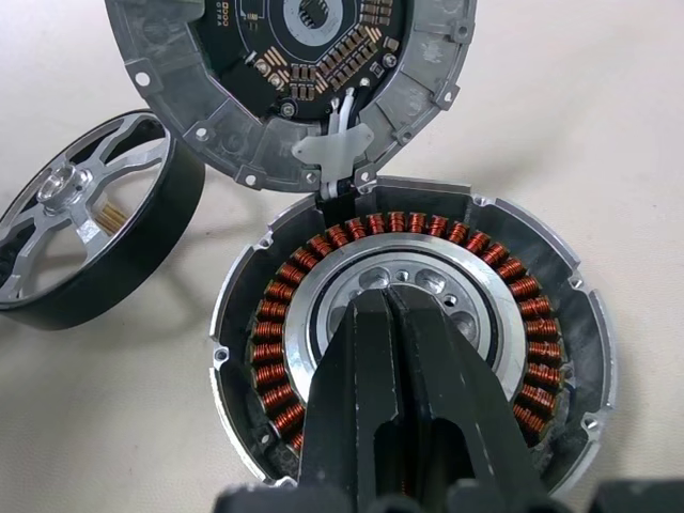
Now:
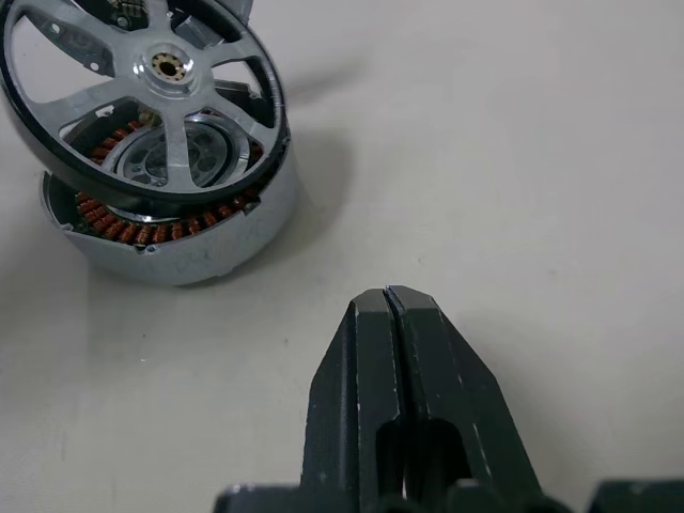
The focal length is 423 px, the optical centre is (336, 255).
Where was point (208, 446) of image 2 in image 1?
out of view
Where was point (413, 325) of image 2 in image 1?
on the gripper
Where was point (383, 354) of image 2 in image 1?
on the gripper
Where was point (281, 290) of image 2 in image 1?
out of view
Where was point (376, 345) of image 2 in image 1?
on the gripper
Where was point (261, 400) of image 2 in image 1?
out of view
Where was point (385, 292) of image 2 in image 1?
on the gripper
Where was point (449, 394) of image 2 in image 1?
on the gripper
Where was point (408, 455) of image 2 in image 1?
on the gripper
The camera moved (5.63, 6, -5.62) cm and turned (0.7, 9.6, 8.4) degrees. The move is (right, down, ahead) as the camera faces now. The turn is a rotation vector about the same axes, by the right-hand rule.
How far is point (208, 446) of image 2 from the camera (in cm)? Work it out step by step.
In image 1: out of view, so can't triangulate
Depth: about 12.4 cm
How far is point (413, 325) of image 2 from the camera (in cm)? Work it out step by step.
In image 1: it moves with the camera, so can't triangulate
Depth: about 7.4 cm
